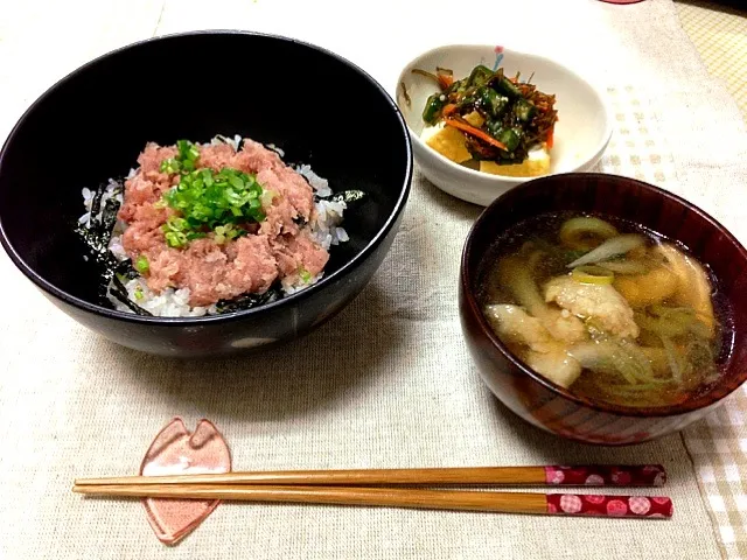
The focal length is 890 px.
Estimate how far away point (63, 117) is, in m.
0.371
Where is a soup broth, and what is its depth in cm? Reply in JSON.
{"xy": [605, 308], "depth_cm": 33.1}
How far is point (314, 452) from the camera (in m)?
0.334
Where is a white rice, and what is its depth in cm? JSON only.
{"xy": [181, 298], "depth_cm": 34.7}
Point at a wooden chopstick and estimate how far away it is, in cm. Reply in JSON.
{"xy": [399, 498], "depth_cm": 31.8}
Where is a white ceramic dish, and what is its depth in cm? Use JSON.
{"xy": [549, 79], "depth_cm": 44.7}
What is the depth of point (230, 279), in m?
0.342
